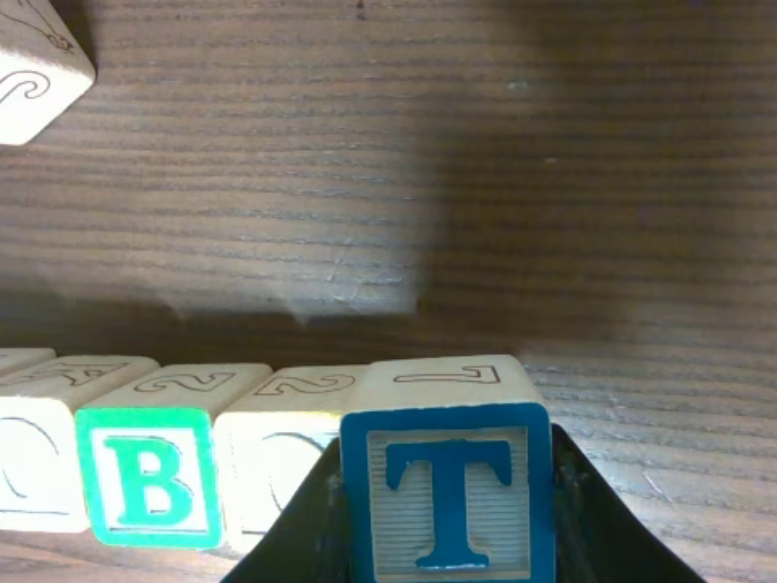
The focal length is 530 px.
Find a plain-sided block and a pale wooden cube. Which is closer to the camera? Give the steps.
Plain-sided block: pixel (8, 415), depth ≈ 10.7 cm
Pale wooden cube: pixel (447, 454), depth ≈ 7.7 cm
Compare the depths: 7.7 < 10.7
Answer: pale wooden cube
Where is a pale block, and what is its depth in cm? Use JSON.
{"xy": [274, 431], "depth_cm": 10.0}
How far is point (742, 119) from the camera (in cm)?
10.9
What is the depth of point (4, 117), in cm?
11.8
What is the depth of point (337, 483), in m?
0.08
